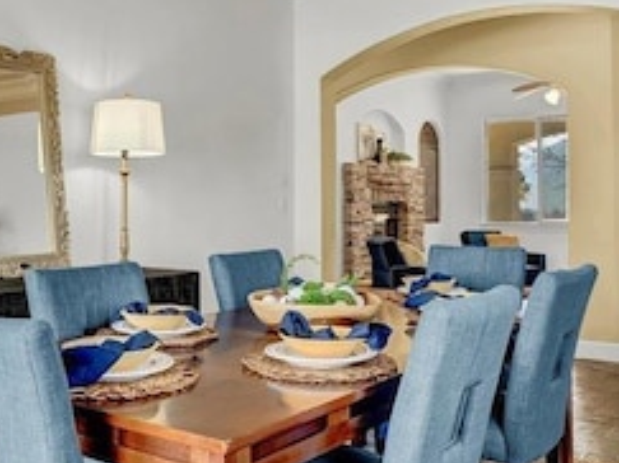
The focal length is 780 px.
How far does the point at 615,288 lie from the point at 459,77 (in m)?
5.08

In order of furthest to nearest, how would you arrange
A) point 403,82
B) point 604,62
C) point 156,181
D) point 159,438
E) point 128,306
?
1. point 403,82
2. point 604,62
3. point 156,181
4. point 128,306
5. point 159,438

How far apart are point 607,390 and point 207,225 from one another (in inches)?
108

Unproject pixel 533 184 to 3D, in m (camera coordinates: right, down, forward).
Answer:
(2.76, -0.61, 10.12)

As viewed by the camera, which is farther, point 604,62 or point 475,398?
point 604,62

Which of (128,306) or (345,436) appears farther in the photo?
(128,306)

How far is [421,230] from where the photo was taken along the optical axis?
33.2 ft

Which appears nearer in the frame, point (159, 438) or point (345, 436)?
point (159, 438)

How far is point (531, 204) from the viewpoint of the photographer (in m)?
10.1

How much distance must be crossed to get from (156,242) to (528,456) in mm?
2598

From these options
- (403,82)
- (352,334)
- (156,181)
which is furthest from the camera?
(403,82)

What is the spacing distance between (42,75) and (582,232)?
443 centimetres

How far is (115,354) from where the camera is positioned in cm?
182

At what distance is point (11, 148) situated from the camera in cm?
359

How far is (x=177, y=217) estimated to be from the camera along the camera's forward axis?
15.3ft

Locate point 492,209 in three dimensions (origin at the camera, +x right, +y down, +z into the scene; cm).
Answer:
(233, -30, 1040)

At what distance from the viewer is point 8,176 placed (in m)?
3.57

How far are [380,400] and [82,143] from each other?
2653 mm

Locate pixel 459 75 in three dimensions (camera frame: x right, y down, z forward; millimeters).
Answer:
(1943, -2091, 10523)

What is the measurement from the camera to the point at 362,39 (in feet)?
17.8

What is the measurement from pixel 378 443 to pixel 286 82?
3.27 metres

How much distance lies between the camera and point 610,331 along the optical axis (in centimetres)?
622

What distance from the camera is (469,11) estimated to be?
4985mm
